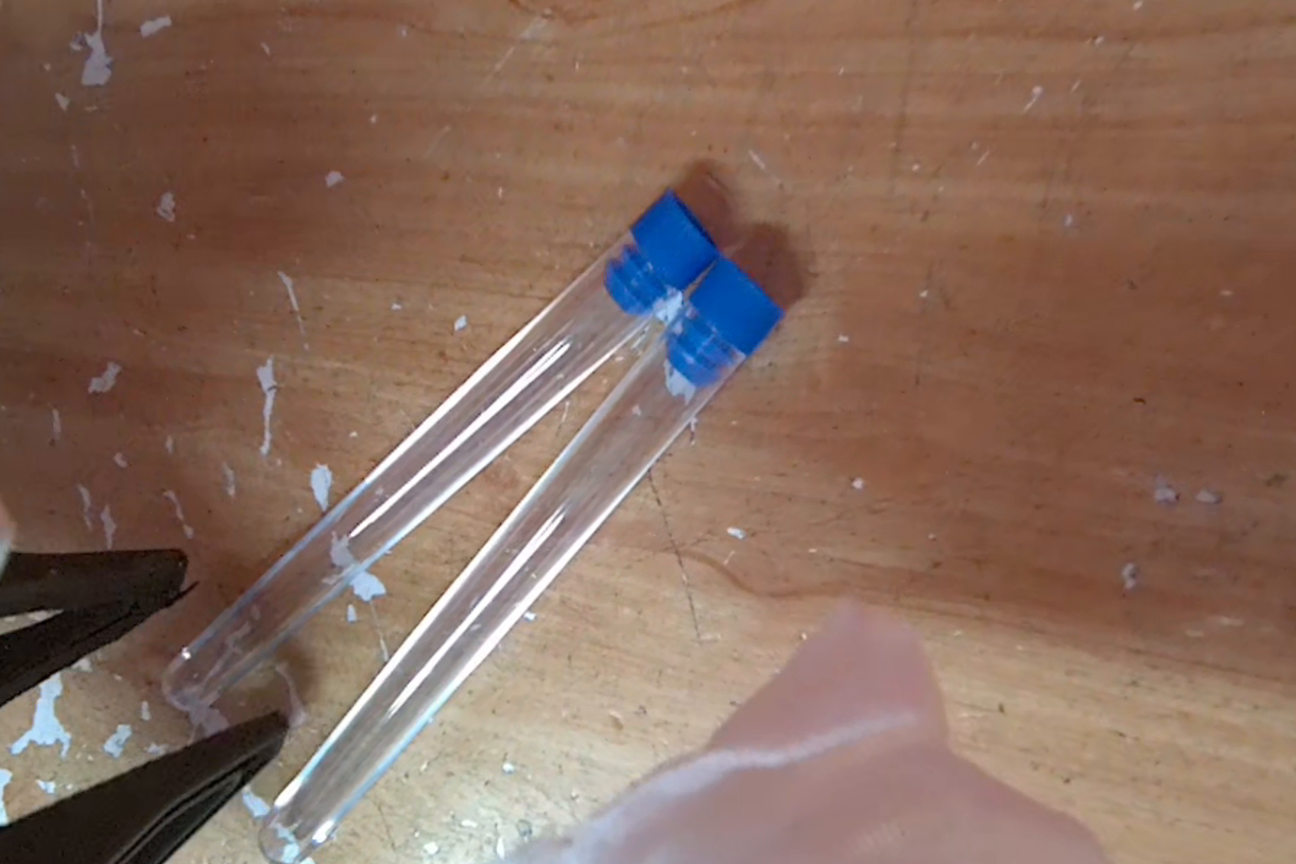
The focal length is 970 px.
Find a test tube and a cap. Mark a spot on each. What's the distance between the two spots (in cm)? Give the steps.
Test tube: at (728, 314), depth ≈ 17.9 cm
Cap: at (662, 259), depth ≈ 18.5 cm
Difference across the image ≈ 1.6 cm
Depth difference = 18.5 - 17.9 = 0.6 cm
Straight-line distance = sqrt(difference across the image^2 + depth difference^2) = sqrt(1.6^2 + 0.6^2) = 1.7 cm
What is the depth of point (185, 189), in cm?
24.2
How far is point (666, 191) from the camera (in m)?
0.183
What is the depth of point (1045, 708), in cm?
17.2
